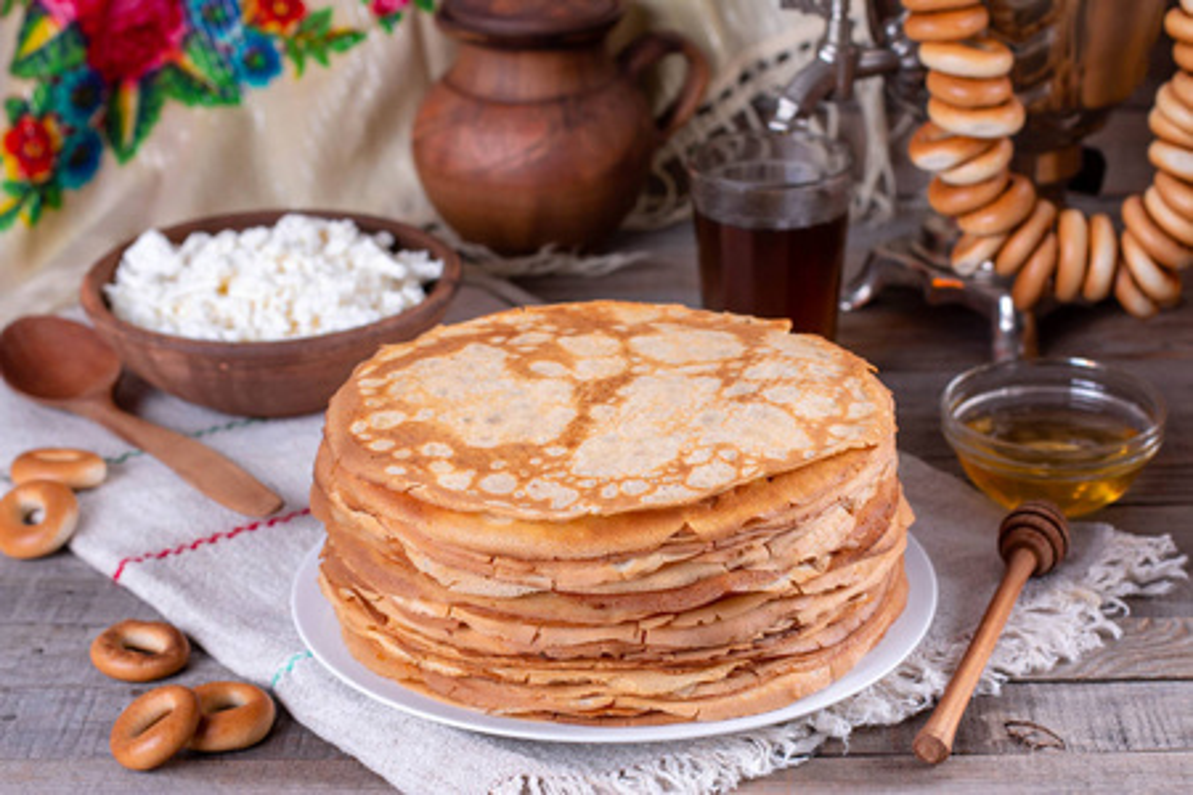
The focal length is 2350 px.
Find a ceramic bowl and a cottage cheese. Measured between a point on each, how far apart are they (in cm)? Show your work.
Ceramic bowl: at (266, 361), depth ≈ 101.4 cm
Cottage cheese: at (269, 282), depth ≈ 105.4 cm
Gap across the image ≈ 3.7 cm
Depth gap = 105.4 − 101.4 = 4.0 cm
Total distance = √(gap across the image² + depth gap²) = √(3.7² + 4.0²) = 5.4 cm
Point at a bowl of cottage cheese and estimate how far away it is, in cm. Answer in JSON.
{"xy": [266, 303], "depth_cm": 104.7}
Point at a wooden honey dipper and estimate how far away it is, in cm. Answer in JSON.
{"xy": [1024, 560], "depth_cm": 88.7}
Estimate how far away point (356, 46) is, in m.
1.254
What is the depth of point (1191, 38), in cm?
98.2
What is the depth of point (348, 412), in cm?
85.1
